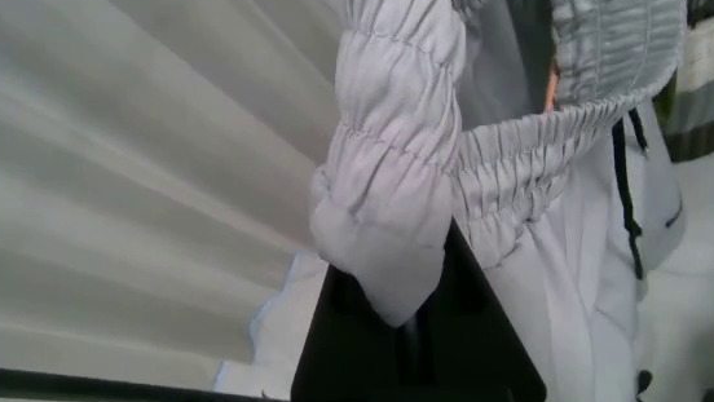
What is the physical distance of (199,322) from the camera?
1233 mm

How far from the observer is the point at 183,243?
1.118 metres

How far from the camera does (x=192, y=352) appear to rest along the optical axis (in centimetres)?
117.6

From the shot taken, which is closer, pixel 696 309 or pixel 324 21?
pixel 696 309

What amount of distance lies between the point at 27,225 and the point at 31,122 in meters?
0.222

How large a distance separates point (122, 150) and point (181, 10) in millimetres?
325

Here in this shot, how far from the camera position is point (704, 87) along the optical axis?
734 mm

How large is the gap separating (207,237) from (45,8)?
638mm

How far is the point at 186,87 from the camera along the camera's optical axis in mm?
964

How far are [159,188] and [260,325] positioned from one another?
0.607m

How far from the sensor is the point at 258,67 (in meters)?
1.066

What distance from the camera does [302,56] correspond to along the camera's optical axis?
1.090 metres

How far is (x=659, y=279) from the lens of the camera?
2.957 feet

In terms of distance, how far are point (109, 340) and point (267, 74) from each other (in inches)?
29.88

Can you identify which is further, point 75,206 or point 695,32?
point 75,206

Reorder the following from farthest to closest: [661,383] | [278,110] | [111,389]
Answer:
[278,110] > [661,383] > [111,389]

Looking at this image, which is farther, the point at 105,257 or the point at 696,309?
the point at 105,257

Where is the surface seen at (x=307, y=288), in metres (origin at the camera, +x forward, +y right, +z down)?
(1.365, -0.161, 0.284)

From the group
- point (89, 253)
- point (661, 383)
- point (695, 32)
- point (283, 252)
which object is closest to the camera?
point (695, 32)

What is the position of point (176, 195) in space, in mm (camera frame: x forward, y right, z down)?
(1054, -454, -13)

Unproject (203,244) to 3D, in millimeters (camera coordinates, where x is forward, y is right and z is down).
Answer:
(1164, -424, 122)

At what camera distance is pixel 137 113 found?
0.912m

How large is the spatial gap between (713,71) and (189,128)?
1.061 m
